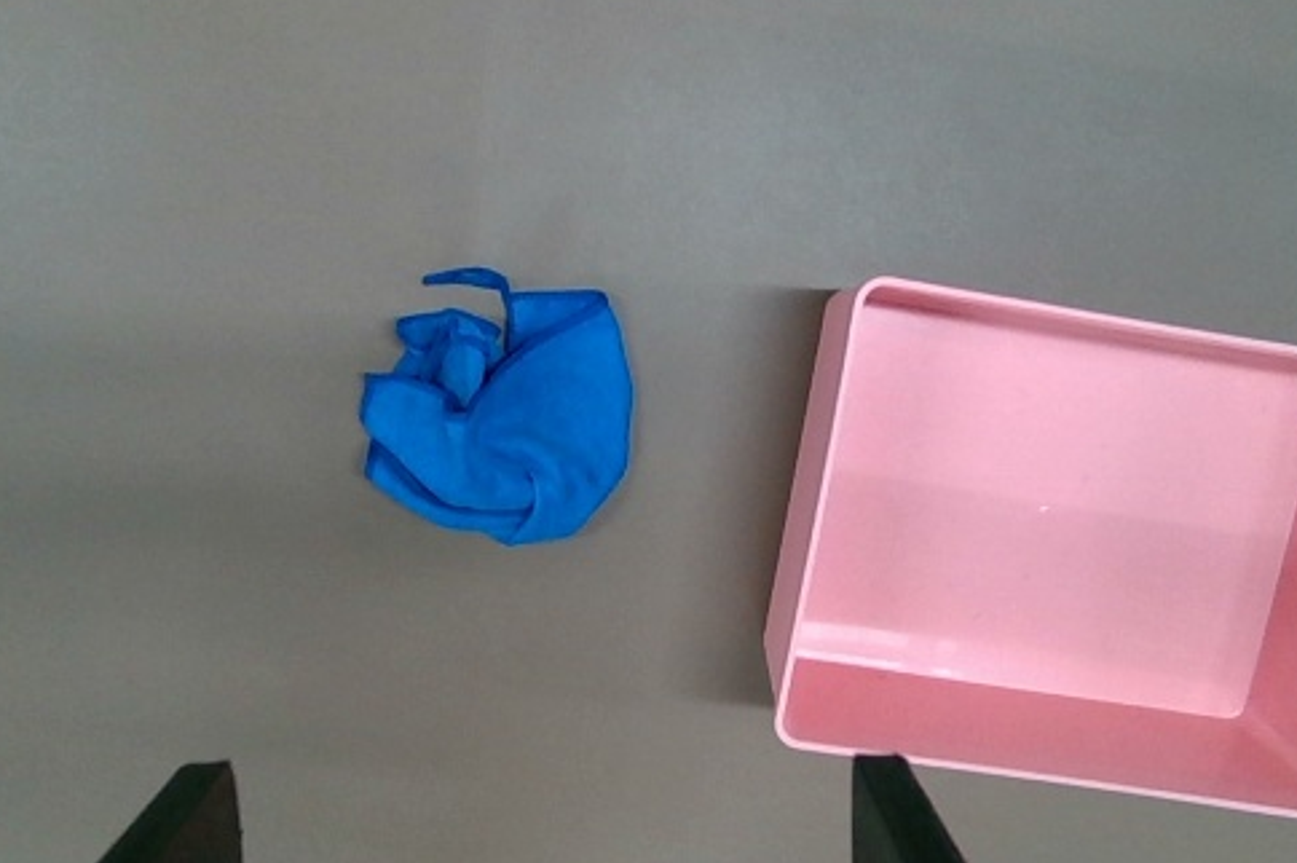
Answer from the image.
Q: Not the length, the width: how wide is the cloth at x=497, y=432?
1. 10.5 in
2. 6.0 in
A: 2
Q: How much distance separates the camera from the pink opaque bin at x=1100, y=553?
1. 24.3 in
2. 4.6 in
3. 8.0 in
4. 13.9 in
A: 1
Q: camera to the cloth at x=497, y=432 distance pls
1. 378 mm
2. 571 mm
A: 2
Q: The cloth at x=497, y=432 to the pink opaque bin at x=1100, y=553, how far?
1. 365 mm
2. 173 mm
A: 1
